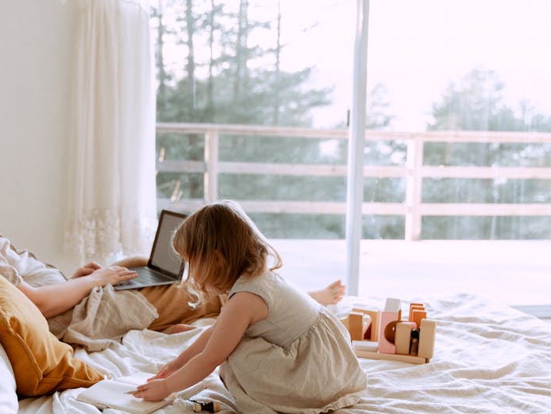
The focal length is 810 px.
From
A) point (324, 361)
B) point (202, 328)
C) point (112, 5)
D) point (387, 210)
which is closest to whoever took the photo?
point (324, 361)

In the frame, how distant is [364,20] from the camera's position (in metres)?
4.21

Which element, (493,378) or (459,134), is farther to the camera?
(459,134)

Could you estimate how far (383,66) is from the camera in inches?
170

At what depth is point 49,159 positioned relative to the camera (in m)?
3.81

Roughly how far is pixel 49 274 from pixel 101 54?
4.44 ft

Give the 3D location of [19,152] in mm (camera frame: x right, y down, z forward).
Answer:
(-1202, -255, 3777)

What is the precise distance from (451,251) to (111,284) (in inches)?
97.3

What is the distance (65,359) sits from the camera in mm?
1934

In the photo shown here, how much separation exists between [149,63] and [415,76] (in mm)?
1471

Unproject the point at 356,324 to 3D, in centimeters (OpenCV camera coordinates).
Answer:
(24, 35, 245)

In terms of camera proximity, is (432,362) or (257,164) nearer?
(432,362)

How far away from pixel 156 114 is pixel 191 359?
7.82 ft

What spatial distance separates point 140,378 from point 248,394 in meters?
0.33

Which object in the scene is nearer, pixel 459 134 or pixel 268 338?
pixel 268 338

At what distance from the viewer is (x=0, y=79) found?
372 cm

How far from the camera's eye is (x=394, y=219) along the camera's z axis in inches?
176

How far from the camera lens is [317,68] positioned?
4239mm

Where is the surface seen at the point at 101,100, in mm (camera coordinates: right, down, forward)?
(-798, -489, 3717)

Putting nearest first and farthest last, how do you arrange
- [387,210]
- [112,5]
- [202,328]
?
[202,328] < [112,5] < [387,210]

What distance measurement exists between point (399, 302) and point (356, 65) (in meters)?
2.10

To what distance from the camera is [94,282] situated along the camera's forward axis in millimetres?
2578

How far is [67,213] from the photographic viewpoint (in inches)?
149
